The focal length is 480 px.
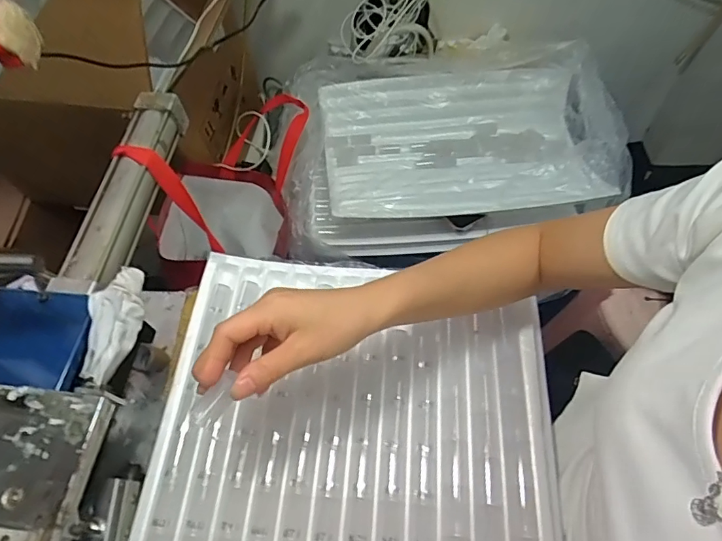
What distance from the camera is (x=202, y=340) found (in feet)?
1.54

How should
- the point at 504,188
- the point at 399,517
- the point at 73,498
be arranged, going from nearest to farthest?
the point at 73,498, the point at 399,517, the point at 504,188

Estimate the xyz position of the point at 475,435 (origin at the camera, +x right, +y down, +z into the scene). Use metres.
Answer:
(0.102, 0.147, 0.431)

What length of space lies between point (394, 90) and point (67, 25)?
51.0 cm

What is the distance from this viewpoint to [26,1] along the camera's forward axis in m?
0.37

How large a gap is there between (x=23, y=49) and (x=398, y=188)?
1.872ft

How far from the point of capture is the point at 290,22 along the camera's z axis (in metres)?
1.03

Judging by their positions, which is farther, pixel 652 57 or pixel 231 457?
pixel 652 57

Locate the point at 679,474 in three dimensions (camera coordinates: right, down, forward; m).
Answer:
(0.149, 0.095, 0.226)

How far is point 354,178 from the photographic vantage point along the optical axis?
83.9cm

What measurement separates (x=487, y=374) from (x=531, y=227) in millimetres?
143

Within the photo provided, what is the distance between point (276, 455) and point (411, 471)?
118mm

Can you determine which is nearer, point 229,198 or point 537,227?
point 537,227

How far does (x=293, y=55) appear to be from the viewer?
109.4cm

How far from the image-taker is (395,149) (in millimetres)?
895

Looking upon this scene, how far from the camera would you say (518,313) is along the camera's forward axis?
1.581 feet

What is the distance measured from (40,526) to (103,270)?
241 millimetres

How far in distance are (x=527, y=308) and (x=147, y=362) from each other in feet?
1.49

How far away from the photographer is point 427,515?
39.8cm

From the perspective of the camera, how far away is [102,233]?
0.51 m

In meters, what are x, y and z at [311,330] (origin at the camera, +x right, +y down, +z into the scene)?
(-0.033, 0.040, 0.323)

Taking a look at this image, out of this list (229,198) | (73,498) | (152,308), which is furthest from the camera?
(229,198)

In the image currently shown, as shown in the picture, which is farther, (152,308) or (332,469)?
(152,308)
